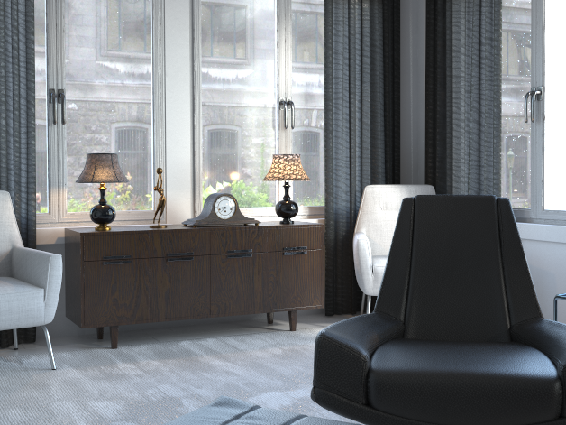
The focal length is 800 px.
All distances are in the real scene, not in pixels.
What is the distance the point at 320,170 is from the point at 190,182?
0.90m

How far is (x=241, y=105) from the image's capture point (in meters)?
4.87

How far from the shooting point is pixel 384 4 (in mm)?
5135

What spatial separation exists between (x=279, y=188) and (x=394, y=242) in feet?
7.22

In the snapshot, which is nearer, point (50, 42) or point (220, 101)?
point (50, 42)

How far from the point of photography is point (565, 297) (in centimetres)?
317

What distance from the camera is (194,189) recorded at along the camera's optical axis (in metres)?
4.73

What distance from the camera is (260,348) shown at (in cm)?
412

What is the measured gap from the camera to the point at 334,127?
16.5 ft

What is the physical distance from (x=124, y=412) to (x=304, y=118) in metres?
2.59

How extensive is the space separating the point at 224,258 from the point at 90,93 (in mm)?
1209

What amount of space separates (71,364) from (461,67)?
2.85 meters

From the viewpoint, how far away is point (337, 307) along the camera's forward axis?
16.6 ft

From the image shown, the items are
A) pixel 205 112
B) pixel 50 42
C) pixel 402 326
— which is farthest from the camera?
pixel 205 112

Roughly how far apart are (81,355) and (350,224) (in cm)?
195

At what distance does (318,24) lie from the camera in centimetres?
509

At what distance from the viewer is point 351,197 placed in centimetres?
505

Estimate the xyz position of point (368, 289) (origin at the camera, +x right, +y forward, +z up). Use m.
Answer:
(0.47, 4.53, -0.43)

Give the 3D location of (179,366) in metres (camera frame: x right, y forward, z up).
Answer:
(-0.48, 3.71, -0.72)

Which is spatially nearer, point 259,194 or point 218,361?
point 218,361

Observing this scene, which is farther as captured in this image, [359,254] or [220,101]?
[220,101]

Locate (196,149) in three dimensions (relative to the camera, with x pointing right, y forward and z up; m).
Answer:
(-0.51, 4.72, 0.38)

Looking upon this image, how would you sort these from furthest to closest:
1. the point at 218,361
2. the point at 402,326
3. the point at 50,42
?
the point at 50,42 → the point at 218,361 → the point at 402,326
